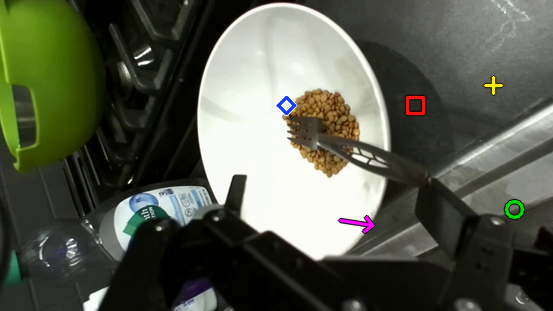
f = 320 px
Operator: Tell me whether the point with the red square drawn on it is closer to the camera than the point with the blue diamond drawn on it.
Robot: Yes
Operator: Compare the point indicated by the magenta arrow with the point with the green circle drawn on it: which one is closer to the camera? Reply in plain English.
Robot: In this photo, of the point indicated by the magenta arrow and the point with the green circle drawn on it, the one closer to the camera is the point with the green circle drawn on it.
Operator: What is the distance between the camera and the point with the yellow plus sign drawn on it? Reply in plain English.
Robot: The point with the yellow plus sign drawn on it is at a depth of 18.7 cm.
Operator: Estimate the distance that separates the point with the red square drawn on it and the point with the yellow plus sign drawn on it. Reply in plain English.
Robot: The point with the yellow plus sign drawn on it lies at a distance from the point with the red square drawn on it of about 4.6 cm.
